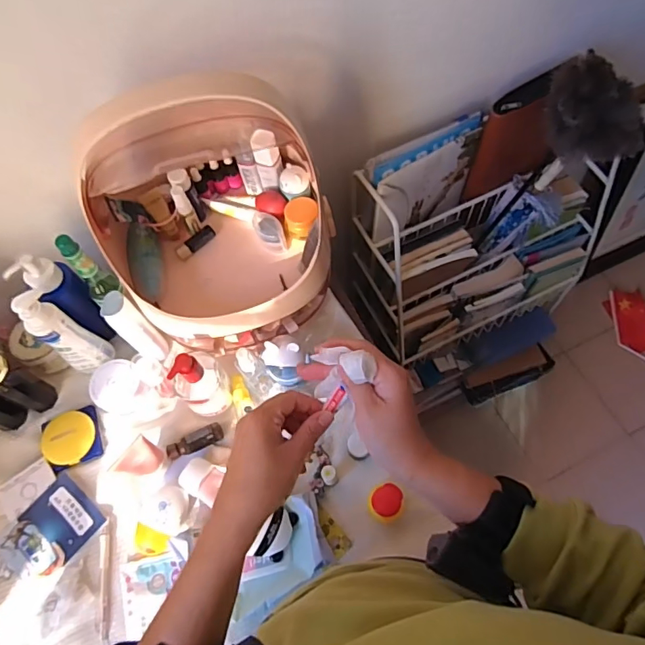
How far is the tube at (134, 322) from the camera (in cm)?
71.3
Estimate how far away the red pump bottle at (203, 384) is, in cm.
68.6
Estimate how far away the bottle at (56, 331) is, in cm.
69.0
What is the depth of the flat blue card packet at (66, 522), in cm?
68.9
